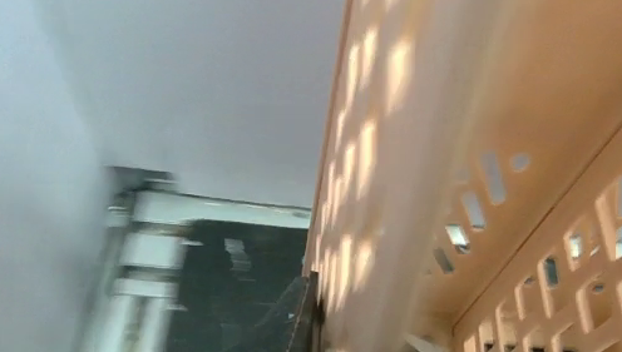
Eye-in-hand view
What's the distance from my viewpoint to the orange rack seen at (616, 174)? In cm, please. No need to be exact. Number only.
20
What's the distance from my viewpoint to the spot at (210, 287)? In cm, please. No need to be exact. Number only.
30
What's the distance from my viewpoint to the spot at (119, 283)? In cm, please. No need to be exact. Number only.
30
